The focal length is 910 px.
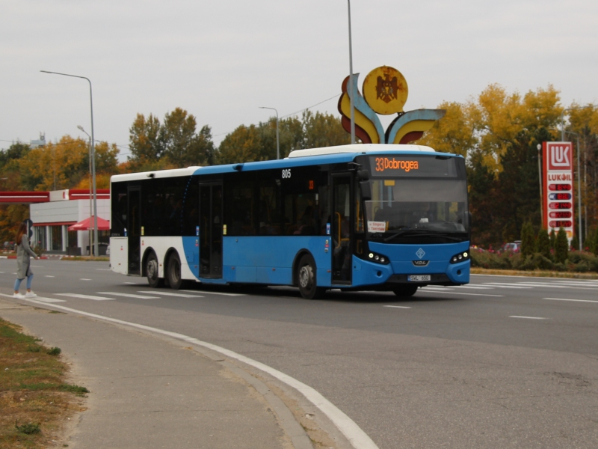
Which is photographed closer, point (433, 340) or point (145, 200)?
point (433, 340)

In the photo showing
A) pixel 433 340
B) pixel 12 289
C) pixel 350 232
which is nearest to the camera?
pixel 433 340

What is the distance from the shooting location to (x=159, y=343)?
1216 cm

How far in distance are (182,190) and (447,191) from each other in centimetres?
823

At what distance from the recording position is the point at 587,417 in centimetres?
723

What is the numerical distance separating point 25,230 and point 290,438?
653 inches

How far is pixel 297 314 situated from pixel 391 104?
26.2 m

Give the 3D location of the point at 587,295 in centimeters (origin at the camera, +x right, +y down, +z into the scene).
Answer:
(663, 162, 2089)

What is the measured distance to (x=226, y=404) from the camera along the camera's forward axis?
7.65m

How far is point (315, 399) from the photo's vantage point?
821cm

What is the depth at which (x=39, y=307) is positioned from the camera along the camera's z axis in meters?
18.7

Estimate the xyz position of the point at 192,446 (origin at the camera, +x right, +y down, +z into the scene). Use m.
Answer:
(-0.72, 1.49, 6.11)

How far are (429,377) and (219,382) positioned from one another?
7.12ft

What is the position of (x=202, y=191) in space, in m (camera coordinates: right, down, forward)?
(-2.50, -0.85, 23.69)

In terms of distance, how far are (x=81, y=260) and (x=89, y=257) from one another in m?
1.73

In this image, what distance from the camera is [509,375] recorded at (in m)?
9.31

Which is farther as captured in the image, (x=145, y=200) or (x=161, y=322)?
(x=145, y=200)

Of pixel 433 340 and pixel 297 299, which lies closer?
pixel 433 340

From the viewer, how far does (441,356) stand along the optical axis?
1084 centimetres

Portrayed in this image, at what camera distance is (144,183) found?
26.1m

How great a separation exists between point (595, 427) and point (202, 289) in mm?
18567

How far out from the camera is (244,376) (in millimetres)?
9258

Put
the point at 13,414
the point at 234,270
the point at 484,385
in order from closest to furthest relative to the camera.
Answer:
1. the point at 13,414
2. the point at 484,385
3. the point at 234,270
